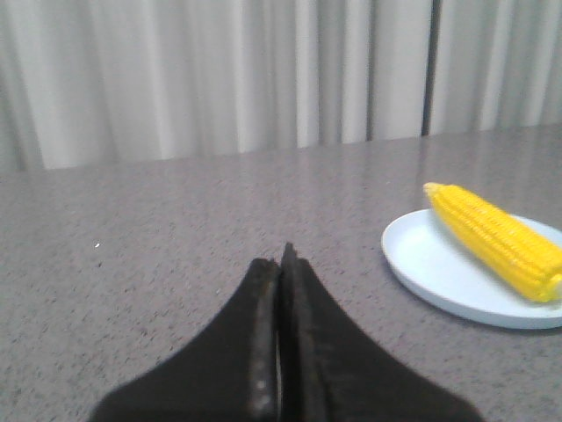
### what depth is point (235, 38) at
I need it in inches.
26.9 inches

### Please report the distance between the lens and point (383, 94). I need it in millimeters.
801 millimeters

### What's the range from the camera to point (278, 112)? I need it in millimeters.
764 millimeters

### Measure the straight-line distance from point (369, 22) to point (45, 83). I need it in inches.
20.6 inches

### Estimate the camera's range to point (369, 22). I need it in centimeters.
73.8 centimeters

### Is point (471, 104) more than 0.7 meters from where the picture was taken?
yep

